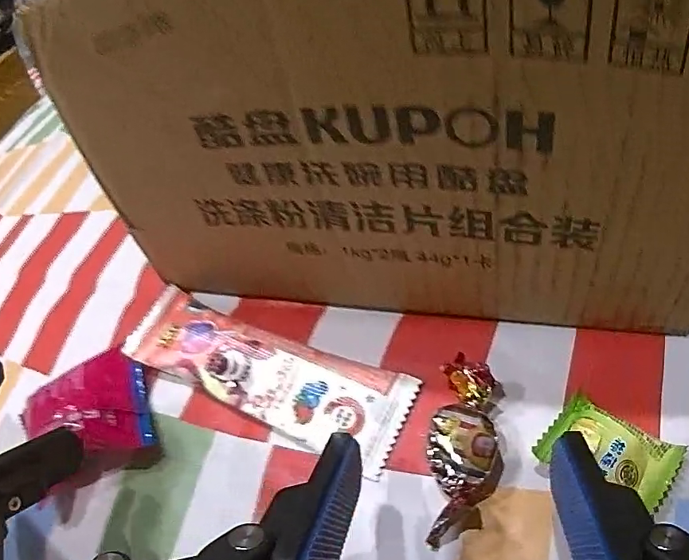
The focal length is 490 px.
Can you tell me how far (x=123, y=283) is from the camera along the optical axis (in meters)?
0.25

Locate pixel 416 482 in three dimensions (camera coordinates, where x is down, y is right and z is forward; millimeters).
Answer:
(66, 22, 150)

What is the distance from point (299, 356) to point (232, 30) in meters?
0.12

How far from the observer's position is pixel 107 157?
16.4 centimetres

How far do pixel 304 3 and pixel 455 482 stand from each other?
0.13 meters

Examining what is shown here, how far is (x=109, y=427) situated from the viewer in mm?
171

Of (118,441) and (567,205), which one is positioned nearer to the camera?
(567,205)

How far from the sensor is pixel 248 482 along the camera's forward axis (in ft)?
0.54

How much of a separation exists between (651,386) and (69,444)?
0.683 feet

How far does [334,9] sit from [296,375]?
0.12m

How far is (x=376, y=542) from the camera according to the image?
0.460 ft

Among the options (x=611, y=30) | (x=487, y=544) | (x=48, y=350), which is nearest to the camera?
(x=611, y=30)

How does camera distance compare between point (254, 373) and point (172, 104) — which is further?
point (254, 373)

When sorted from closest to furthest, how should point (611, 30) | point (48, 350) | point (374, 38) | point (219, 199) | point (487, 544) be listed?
point (611, 30) → point (374, 38) → point (487, 544) → point (219, 199) → point (48, 350)

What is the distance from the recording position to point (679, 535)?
0.06 metres

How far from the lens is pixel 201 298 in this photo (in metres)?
0.23

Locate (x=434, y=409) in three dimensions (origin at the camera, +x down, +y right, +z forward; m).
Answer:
(0.045, 0.030, 0.164)

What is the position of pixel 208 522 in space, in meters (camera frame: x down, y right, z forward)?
(0.084, -0.053, 0.158)

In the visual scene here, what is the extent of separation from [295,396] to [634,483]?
117 mm

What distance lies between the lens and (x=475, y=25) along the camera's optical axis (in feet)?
0.30

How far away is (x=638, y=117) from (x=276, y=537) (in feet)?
0.38

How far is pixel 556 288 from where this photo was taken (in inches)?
5.95
